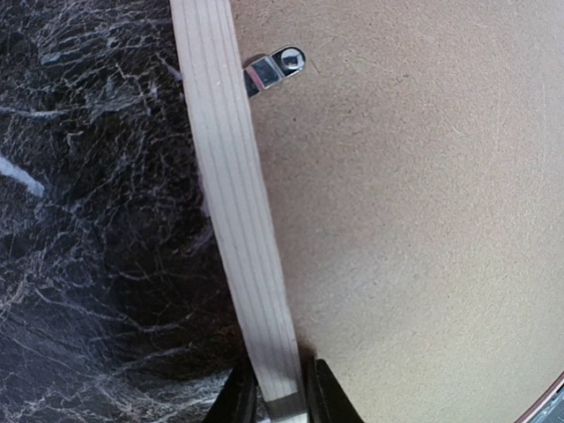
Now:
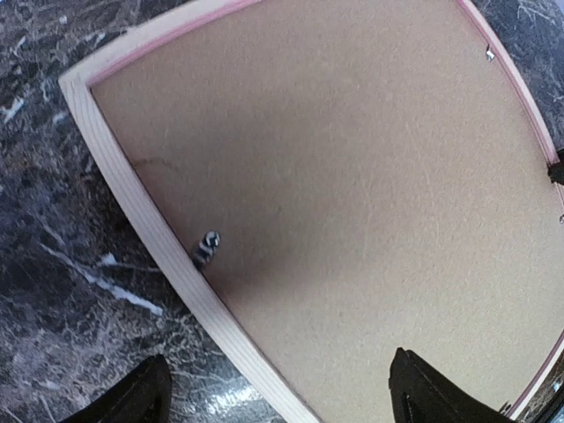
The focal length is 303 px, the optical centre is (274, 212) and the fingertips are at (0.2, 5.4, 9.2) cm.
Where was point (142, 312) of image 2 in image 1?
[15, 191]
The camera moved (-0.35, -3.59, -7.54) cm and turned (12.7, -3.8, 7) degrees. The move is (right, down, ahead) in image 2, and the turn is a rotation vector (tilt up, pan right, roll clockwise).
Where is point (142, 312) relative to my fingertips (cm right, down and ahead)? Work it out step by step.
Same point in image 1: (15, 191)
Lens distortion: too large to triangulate
Estimated depth ≈ 15.0 cm
Right of the camera ≈ -7.3 cm
Down from the camera ≈ 5.5 cm
From the fingertips = (right, down, depth) - fingertips = (-7.3, 5.5, 15.0) - (0.2, 5.4, 9.2) = (-7.5, 0.1, 5.8) cm
Would closing now pinch that exact spot? no
